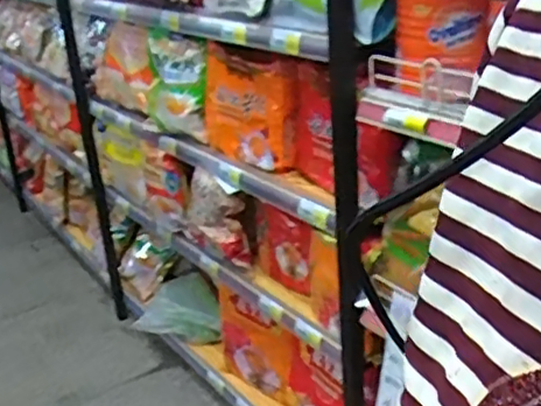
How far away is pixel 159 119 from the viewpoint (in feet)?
5.57

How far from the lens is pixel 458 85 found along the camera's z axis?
96.5 cm

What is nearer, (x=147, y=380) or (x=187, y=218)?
(x=187, y=218)

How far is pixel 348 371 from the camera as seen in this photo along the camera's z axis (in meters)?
1.27

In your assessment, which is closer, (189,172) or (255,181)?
(255,181)

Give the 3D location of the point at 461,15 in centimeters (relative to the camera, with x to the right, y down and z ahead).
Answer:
(26.2, -25.7, 95.6)

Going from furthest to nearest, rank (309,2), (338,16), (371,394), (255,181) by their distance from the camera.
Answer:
(255,181)
(371,394)
(309,2)
(338,16)

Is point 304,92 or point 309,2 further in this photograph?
point 304,92

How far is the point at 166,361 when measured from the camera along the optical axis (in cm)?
210.6

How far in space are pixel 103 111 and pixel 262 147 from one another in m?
0.83

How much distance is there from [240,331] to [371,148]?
770 millimetres

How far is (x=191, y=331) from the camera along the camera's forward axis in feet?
6.54

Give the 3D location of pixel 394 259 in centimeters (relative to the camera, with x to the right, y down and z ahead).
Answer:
(20.4, 9.3, 114.4)

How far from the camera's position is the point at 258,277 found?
1.54 meters

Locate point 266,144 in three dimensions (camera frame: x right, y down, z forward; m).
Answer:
(-0.008, -0.122, 1.451)

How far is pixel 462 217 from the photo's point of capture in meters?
0.27

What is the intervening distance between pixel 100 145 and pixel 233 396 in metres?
0.89

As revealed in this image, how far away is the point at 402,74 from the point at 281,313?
641 mm

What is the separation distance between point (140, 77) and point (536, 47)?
5.367 feet

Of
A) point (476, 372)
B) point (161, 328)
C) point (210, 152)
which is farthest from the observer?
point (161, 328)

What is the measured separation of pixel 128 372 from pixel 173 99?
0.90m

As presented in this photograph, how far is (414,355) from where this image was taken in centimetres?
27.2

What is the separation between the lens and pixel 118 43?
1.86 meters
